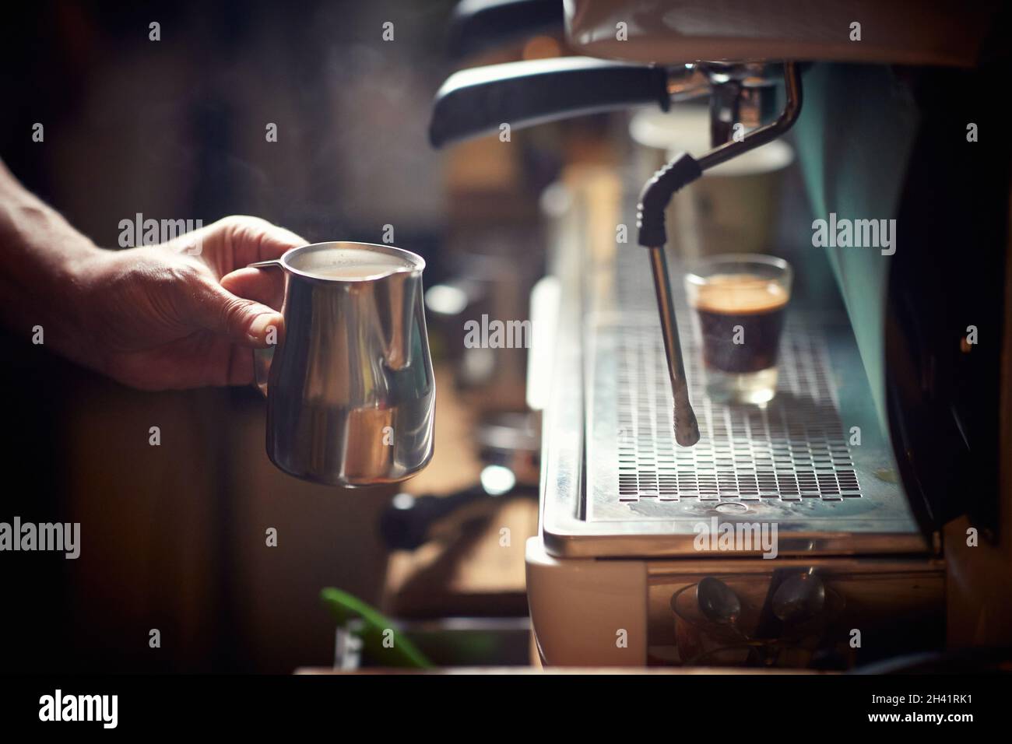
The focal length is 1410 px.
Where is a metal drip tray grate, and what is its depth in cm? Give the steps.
Location: (728, 431)
Edge pixels: (594, 397), (845, 445)
Apparent size = √((845 - 594)² + (445 - 397)²) = 256 px
Physical size ≈ 15.1 cm
Depth = focal length × physical size / apparent size = 1410 × 15.1 / 256 = 83.2 cm
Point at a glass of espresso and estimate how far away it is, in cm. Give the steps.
Location: (739, 323)
Edge pixels: (739, 254), (741, 402)
Apparent size = √((741 - 739)² + (402 - 254)²) = 148 px
Physical size ≈ 9.3 cm
Depth = focal length × physical size / apparent size = 1410 × 9.3 / 148 = 88.6 cm
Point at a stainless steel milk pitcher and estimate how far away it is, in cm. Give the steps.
Location: (350, 366)
Edge pixels: (348, 485), (350, 244)
Apparent size = √((350 - 348)² + (485 - 244)²) = 241 px
Physical size ≈ 12.1 cm
Depth = focal length × physical size / apparent size = 1410 × 12.1 / 241 = 70.8 cm
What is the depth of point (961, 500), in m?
0.750
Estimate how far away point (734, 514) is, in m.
0.755
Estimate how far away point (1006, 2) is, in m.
0.706
